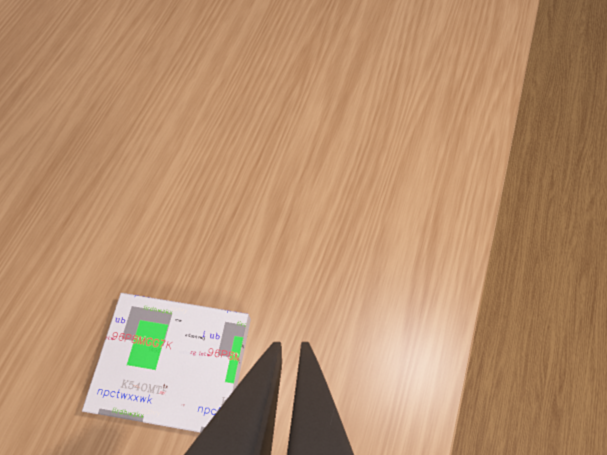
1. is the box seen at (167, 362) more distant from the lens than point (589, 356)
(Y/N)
N.
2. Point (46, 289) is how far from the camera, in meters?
It's about 0.340 meters away.
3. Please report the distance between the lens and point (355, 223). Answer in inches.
Somewhere near 14.5 inches.
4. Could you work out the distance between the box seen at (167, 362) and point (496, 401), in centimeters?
That's roughly 94.3 centimeters.
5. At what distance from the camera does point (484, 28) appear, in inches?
About 18.1 inches.
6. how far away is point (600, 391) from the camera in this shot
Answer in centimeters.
It's roughly 102.0 centimeters from the lens.
